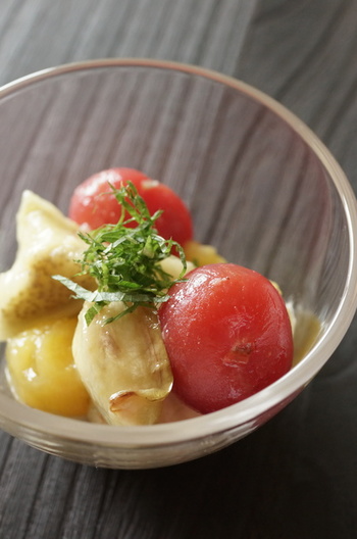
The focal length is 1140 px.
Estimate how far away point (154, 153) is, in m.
0.39
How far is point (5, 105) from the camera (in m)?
0.36
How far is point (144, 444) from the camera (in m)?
0.27
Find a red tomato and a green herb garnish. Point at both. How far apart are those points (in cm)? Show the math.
Red tomato: pixel (224, 335), depth ≈ 29.4 cm
Green herb garnish: pixel (125, 259), depth ≈ 30.5 cm
Gap in the image plane ≈ 3.2 cm
Depth gap = 30.5 - 29.4 = 1.1 cm
Distance = sqrt(gap in the image plane^2 + depth gap^2) = sqrt(3.2^2 + 1.1^2) = 3.4 cm
